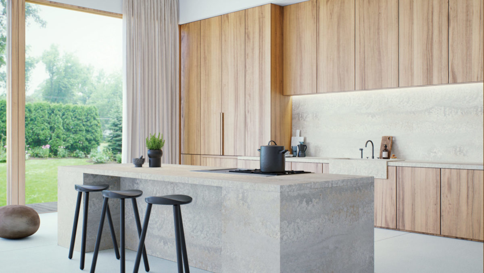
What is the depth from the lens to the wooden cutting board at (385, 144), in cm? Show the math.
Edge pixels: (388, 135), (385, 158)
Real size parallel to the image plane ≈ 28.1 cm
Apparent size = √((388 - 385)² + (158 - 135)²) = 23 px
Focal length ≈ 430 px
Distance from the camera = focal length × real size / apparent size = 430 × 28.1 / 23 = 525.3 cm
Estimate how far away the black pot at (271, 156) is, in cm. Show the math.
Edge pixels: (272, 140), (272, 172)
Real size parallel to the image plane ≈ 22.1 cm
Apparent size = 172 - 140 = 32 px
Distance from the camera = focal length × real size / apparent size = 430 × 22.1 / 32 = 297.0 cm
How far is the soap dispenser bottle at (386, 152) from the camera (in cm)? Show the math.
Edge pixels: (386, 144), (385, 159)
Real size parallel to the image plane ≈ 17.8 cm
Apparent size = √((386 - 385)² + (159 - 144)²) = 15 px
Distance from the camera = focal length × real size / apparent size = 430 × 17.8 / 15 = 510.3 cm
